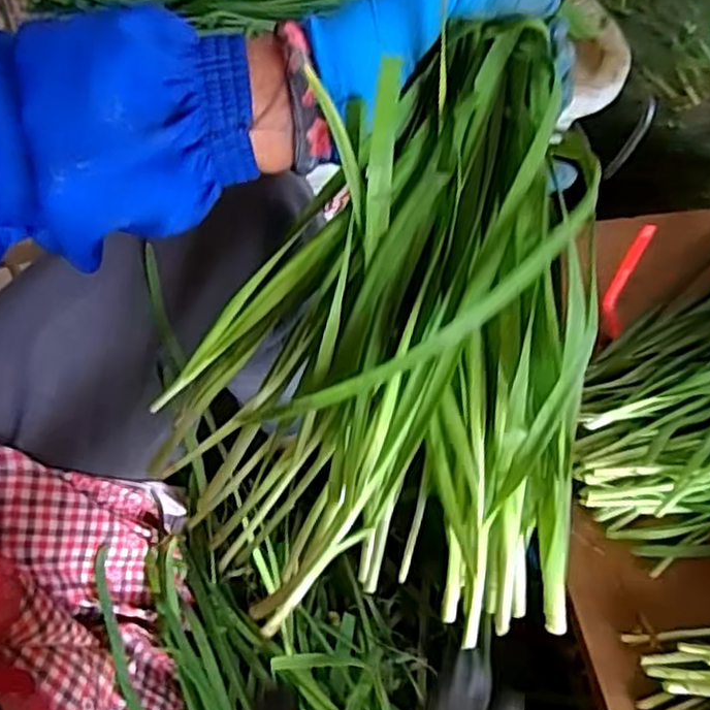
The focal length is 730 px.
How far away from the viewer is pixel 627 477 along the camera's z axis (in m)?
0.51

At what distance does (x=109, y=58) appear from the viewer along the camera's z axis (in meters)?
0.29

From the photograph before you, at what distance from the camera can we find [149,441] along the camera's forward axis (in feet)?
1.48

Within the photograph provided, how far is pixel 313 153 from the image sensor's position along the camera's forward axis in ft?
1.04

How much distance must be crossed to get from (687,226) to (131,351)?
0.50 meters

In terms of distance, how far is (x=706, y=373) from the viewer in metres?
0.55

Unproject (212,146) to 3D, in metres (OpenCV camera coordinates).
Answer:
(-0.062, -0.087, 0.304)

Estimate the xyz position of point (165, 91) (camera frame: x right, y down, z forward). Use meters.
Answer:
(-0.079, -0.107, 0.294)

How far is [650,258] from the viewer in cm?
65.3

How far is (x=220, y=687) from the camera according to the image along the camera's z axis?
1.508 ft

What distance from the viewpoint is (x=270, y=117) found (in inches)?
12.13

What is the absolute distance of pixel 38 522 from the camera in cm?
40.6

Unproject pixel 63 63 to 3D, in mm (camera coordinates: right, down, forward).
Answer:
(-118, -116, 284)

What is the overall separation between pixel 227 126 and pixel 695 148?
0.67 meters

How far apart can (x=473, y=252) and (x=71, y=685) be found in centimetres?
30.1
